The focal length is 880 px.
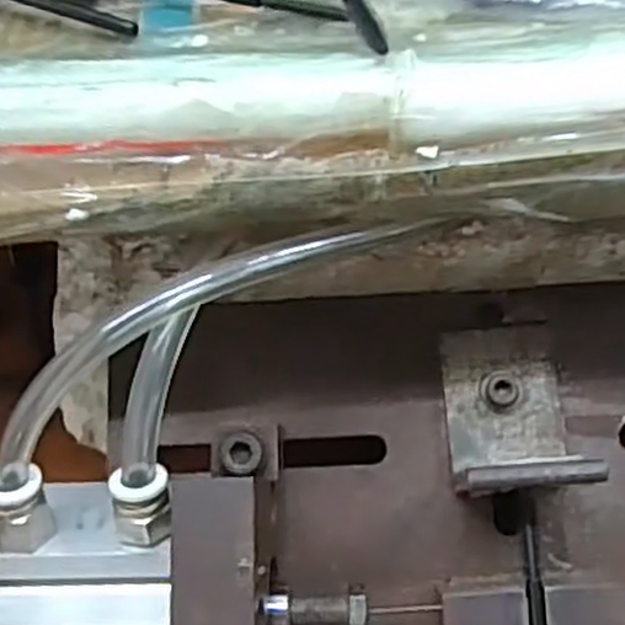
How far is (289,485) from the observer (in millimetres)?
276

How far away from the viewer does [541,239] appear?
301 mm

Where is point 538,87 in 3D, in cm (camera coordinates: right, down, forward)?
(5.2, -5.2, 20.1)

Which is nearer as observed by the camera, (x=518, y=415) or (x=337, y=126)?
(x=337, y=126)

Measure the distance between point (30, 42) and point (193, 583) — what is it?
0.15m

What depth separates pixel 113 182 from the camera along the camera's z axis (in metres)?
0.21

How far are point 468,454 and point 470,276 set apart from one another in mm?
66

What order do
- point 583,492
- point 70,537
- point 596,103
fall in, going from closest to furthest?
point 596,103 → point 70,537 → point 583,492

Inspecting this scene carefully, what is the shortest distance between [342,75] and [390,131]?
1.7cm

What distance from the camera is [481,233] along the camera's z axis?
30.3 centimetres

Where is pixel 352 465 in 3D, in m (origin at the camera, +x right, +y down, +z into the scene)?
(0.013, 0.048, 0.276)

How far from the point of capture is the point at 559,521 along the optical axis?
0.879ft

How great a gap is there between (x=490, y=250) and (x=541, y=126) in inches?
3.97

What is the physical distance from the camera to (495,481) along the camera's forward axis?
22.2 cm

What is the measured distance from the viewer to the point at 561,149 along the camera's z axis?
204 mm

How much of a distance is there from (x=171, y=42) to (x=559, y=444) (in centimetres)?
16.2

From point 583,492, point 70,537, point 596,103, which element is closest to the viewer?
point 596,103

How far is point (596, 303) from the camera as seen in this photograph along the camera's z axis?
28.0 cm

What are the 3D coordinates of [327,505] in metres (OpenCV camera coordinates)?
(0.005, 0.060, 0.274)

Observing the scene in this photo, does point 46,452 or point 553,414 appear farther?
point 553,414

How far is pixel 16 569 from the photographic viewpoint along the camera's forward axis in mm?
222

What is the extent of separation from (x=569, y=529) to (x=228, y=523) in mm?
117

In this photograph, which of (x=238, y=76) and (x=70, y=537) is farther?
(x=70, y=537)
